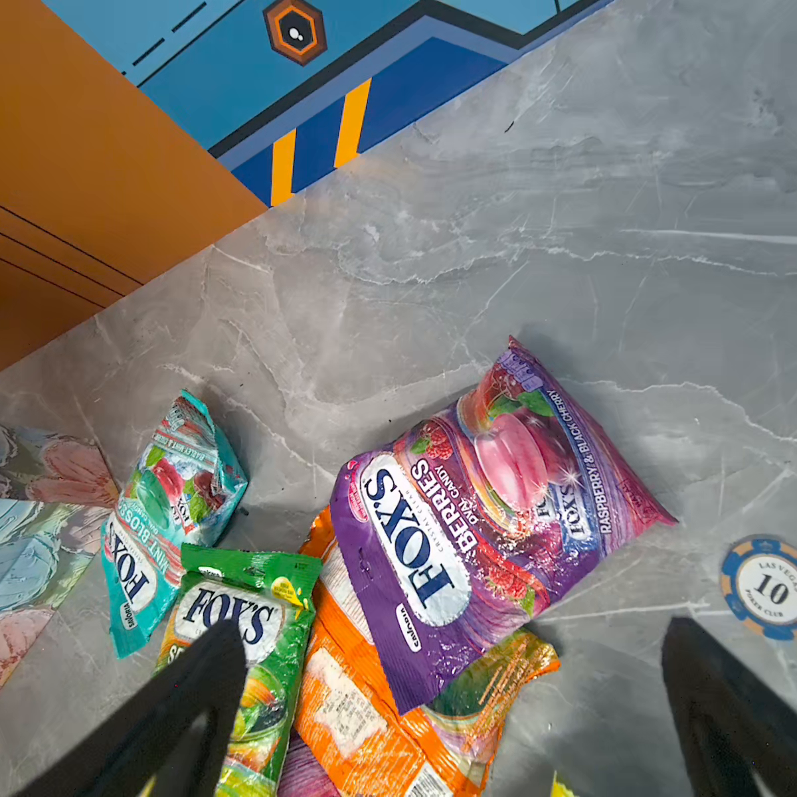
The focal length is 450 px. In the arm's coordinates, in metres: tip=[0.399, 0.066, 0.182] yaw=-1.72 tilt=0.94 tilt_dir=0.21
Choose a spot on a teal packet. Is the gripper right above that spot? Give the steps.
Teal packet: at (184, 488)
Going straight down, the gripper lands at: (586, 603)
Error right in the image ≈ -0.288 m
Error up in the image ≈ 0.075 m
Image right, in the arm's axes = (cos(yaw), sin(yaw)) = (cos(-1.72), sin(-1.72)) = (-0.149, -0.989)
Image up, in the arm's axes = (-sin(yaw), cos(yaw)) = (0.989, -0.149)
Move = error right · image right + error up · image up = -0.288 · (-0.149, -0.989) + 0.075 · (0.989, -0.149) = (0.117, 0.274) m
Target = tip + move = (0.399, 0.066) + (0.117, 0.274) = (0.516, 0.340) m
Distance to move = √(0.117² + 0.274²) = 0.298 m
Lined up (within 0.02 m)? 0.298 ≥ 0.02, so no
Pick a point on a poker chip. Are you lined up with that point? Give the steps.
Poker chip: at (774, 585)
Going straight down, the gripper lands at: (586, 603)
Error right in the image ≈ 0.086 m
Error up in the image ≈ 0.009 m
Image right, in the arm's axes = (cos(yaw), sin(yaw)) = (cos(-1.72), sin(-1.72)) = (-0.149, -0.989)
Image up, in the arm's axes = (-sin(yaw), cos(yaw)) = (0.989, -0.149)
Move = error right · image right + error up · image up = 0.086 · (-0.149, -0.989) + 0.009 · (0.989, -0.149) = (-0.004, -0.086) m
Target = tip + move = (0.399, 0.066) + (-0.004, -0.086) = (0.395, -0.020) m
Distance to move = √((-0.004)² + (-0.086)²) = 0.086 m
Lined up (within 0.02 m)? 0.086 ≥ 0.02, so no
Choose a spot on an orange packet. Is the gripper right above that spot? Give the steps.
Orange packet: at (424, 754)
Going straight down, the gripper lands at: (586, 603)
Error right in the image ≈ -0.081 m
Error up in the image ≈ -0.063 m
Image right, in the arm's axes = (cos(yaw), sin(yaw)) = (cos(-1.72), sin(-1.72)) = (-0.149, -0.989)
Image up, in the arm's axes = (-sin(yaw), cos(yaw)) = (0.989, -0.149)
Move = error right · image right + error up · image up = -0.081 · (-0.149, -0.989) + (-0.063) · (0.989, -0.149) = (-0.050, 0.089) m
Target = tip + move = (0.399, 0.066) + (-0.050, 0.089) = (0.349, 0.155) m
Distance to move = √((-0.050)² + 0.089²) = 0.102 m
Lined up (within 0.02 m)? 0.102 ≥ 0.02, so no
